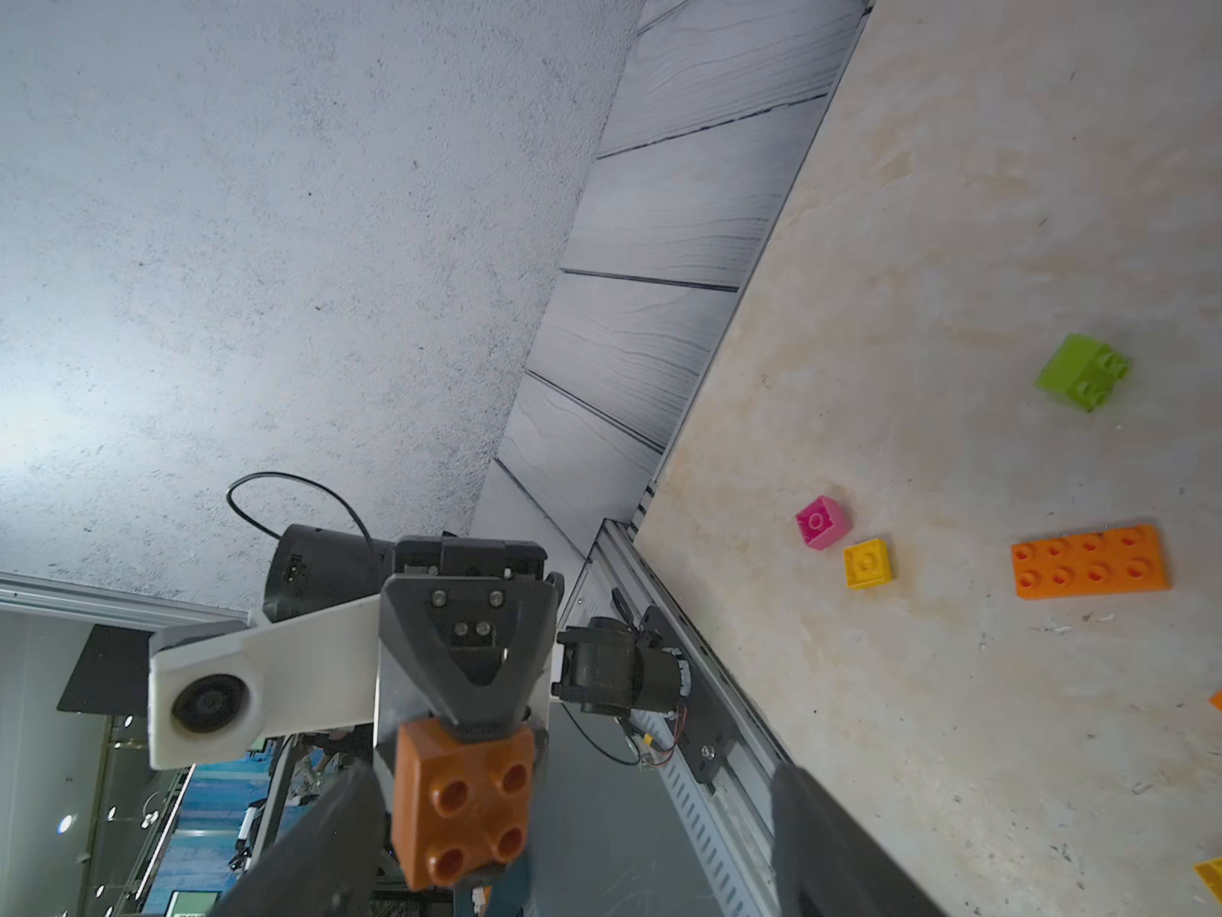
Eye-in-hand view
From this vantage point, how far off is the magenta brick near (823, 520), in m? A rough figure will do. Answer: 0.45 m.
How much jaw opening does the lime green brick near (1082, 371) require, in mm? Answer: The lime green brick near (1082, 371): about 40 mm.
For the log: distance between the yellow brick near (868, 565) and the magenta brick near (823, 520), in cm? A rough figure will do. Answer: It's about 5 cm.
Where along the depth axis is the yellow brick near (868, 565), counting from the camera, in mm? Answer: Approximately 408 mm.
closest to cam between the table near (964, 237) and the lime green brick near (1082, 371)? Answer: The lime green brick is closer.
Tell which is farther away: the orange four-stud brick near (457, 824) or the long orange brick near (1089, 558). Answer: The long orange brick, it's more distant.
